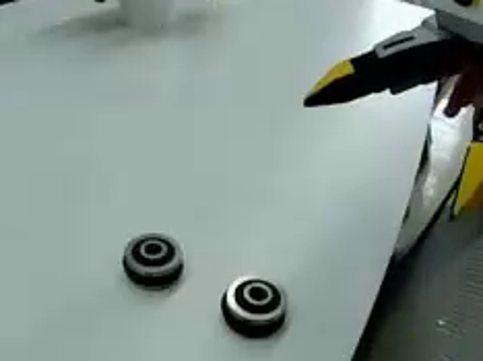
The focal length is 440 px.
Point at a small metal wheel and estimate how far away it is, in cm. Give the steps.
Pixel: (252, 302)
Edge pixels: (221, 307), (285, 307)
Apparent size = 285 - 221 = 64 px
Real size ≈ 4.2 cm
Depth = focal length · real size / apparent size = 440 · 4.2 / 64 = 28.9 cm
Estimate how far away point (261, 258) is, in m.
0.338
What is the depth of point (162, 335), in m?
0.273
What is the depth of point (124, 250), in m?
0.337
